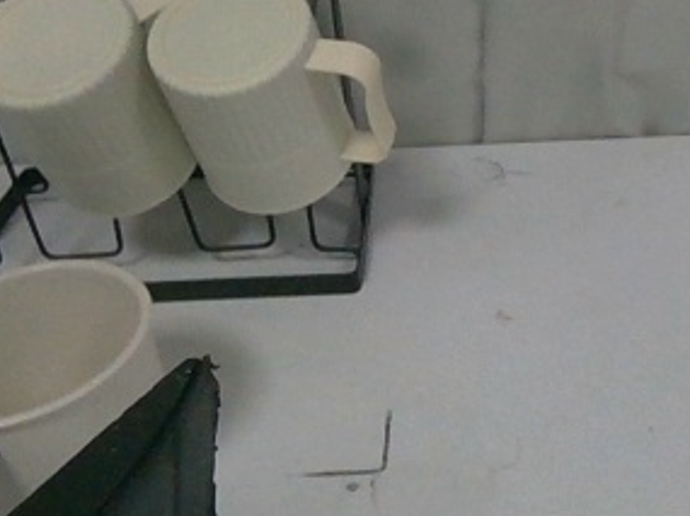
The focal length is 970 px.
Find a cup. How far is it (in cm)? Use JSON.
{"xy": [240, 61], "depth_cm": 41.9}
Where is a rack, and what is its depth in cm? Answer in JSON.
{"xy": [236, 258], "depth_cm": 53.5}
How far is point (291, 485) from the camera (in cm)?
40.8
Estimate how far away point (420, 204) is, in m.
0.586
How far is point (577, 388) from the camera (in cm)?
45.1
